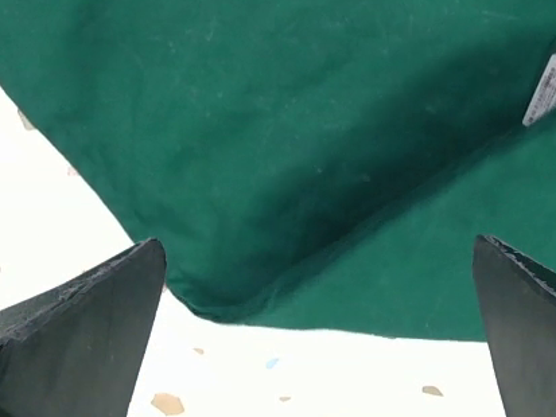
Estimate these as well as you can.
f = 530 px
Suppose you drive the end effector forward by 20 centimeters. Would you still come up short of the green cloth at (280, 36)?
No.
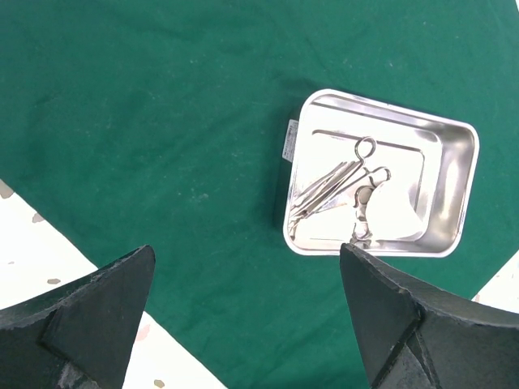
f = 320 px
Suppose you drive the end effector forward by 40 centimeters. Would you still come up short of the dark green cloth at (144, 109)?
No.
